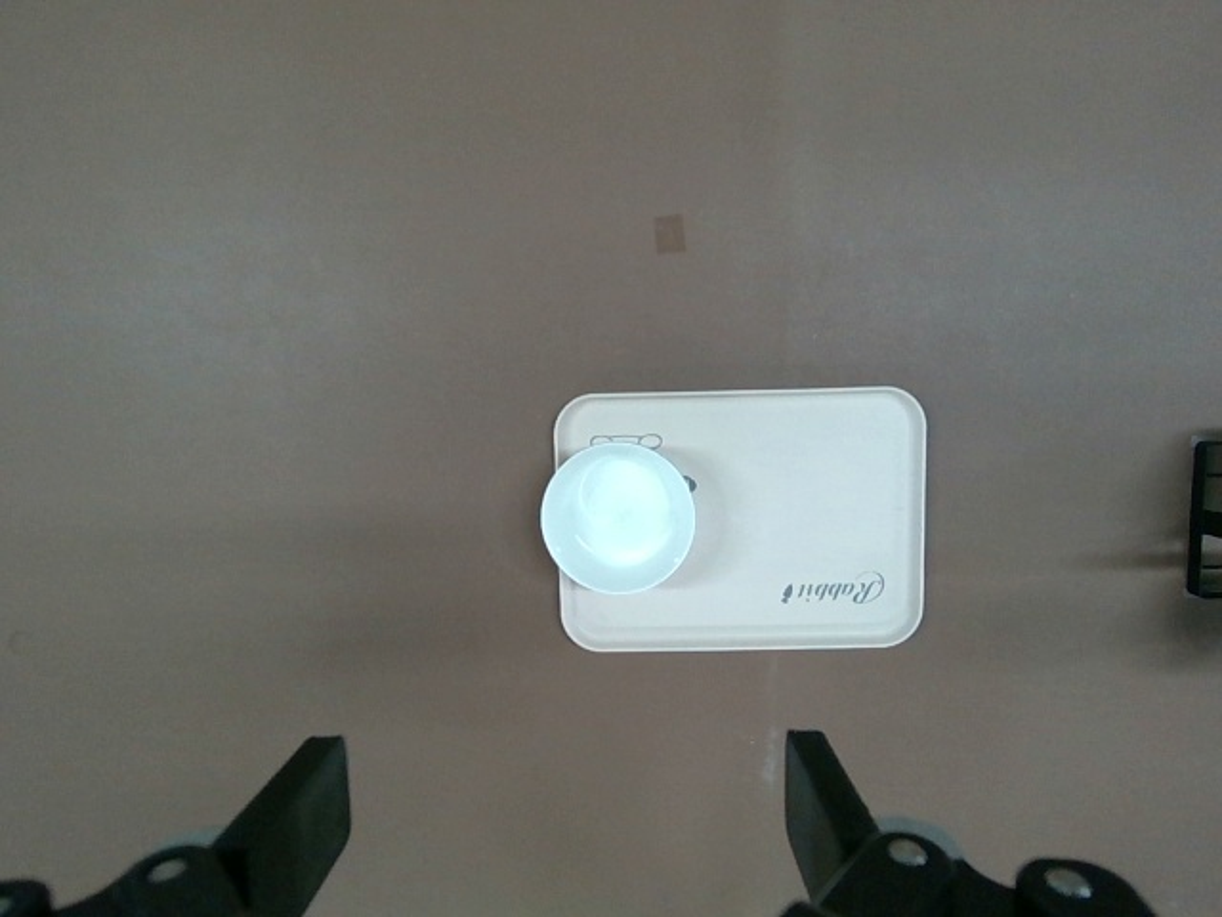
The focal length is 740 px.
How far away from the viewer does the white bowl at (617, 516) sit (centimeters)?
61.1cm
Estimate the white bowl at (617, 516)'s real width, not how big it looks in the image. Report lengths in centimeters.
12.0cm
